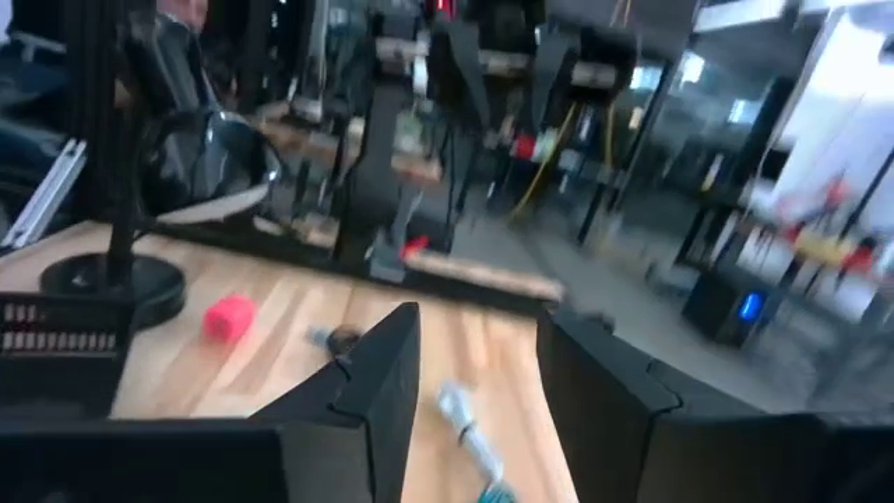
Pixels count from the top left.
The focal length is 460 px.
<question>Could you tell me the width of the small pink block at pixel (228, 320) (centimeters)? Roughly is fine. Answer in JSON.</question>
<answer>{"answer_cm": 4}</answer>
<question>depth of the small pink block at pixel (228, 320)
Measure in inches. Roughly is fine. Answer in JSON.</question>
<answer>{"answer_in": 18}</answer>
